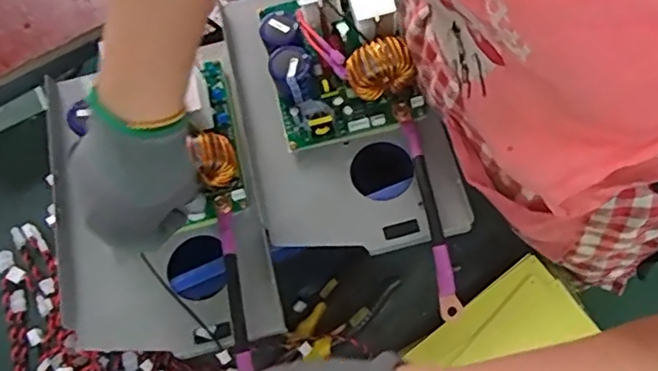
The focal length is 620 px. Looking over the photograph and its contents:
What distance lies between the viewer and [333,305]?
0.563 m

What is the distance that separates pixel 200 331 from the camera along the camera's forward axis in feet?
1.632

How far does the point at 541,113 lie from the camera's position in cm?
28.3

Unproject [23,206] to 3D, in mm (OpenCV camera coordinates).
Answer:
(-301, 21, 632)

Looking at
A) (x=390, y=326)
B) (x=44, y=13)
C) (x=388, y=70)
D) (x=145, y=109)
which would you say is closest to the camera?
(x=145, y=109)

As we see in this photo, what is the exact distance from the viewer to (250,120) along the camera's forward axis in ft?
1.796

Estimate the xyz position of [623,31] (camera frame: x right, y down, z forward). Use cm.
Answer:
(9.9, -5.2, 20.0)

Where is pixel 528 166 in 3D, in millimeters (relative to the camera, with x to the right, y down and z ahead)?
(94, -9, 283)

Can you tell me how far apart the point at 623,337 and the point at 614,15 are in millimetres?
176

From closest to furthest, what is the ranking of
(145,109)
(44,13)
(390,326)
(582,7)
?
1. (582,7)
2. (145,109)
3. (390,326)
4. (44,13)

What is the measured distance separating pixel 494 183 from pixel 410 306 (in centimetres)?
15.3

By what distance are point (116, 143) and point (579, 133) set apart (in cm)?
29.7

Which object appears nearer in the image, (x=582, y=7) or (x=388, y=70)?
(x=582, y=7)

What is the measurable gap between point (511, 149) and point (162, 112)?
21.2 cm

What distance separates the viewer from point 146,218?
1.390 feet

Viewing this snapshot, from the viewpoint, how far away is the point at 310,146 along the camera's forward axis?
0.532 m

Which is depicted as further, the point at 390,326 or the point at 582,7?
the point at 390,326

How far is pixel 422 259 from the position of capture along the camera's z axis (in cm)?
57.0

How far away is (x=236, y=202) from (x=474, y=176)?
0.646 feet

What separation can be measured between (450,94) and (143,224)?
23.1cm

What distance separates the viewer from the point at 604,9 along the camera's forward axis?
0.202 m

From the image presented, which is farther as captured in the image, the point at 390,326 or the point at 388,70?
the point at 390,326

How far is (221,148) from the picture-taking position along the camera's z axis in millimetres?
492
